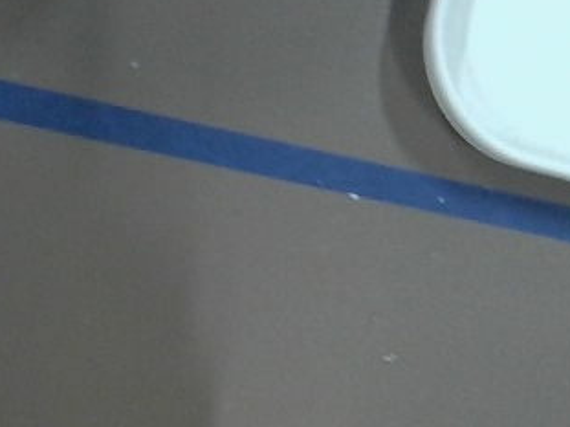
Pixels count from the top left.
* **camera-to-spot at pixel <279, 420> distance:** 0.221 m
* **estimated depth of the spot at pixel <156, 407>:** 0.213 m
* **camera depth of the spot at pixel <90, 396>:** 0.209 m
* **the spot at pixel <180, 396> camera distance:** 0.215 m
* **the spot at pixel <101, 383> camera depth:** 0.210 m
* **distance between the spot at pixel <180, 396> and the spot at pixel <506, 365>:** 0.092 m
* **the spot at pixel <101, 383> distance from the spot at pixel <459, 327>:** 0.098 m
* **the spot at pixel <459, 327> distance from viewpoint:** 0.236 m
